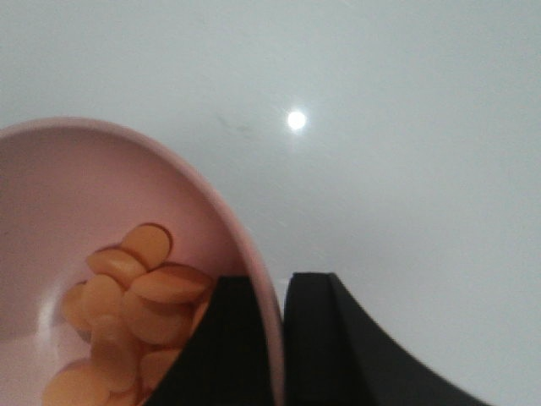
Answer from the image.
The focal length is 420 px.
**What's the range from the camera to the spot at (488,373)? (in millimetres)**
235 mm

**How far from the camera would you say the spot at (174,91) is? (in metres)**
0.338 m

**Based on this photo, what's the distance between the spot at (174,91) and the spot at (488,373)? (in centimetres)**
28.9 cm

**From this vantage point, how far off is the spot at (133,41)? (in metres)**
0.362 m

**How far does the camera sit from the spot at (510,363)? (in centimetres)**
23.4 cm

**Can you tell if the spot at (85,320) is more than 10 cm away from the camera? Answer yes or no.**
yes

